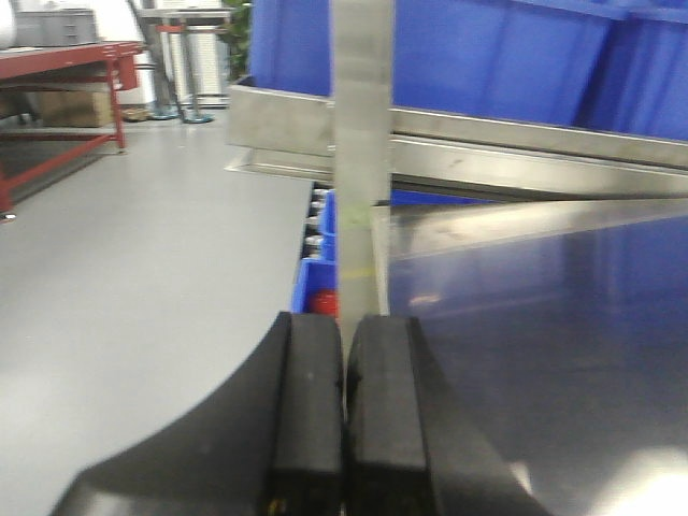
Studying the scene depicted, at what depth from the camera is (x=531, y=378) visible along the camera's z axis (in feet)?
1.080

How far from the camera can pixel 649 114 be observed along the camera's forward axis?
66.3cm

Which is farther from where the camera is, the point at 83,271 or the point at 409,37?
the point at 83,271

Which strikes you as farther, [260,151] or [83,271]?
[83,271]

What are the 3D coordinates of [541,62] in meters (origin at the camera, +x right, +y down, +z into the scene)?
(0.272, -0.222, 0.693)

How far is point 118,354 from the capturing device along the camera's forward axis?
4.946 ft

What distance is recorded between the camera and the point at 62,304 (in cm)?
178.2

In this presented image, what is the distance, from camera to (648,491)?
0.814ft

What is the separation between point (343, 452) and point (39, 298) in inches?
79.85

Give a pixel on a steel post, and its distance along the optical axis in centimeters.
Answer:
(360, 129), 58.3 centimeters

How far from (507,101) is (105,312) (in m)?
1.459

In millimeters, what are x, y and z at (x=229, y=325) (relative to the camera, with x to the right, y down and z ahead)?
(-332, 296, 1728)

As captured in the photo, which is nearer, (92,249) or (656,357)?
(656,357)

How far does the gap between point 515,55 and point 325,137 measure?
10.98 inches

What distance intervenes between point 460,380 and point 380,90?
34.3 cm

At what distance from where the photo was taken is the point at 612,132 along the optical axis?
65.0cm

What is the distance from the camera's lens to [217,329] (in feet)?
5.526

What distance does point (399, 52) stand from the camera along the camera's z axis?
2.240 feet
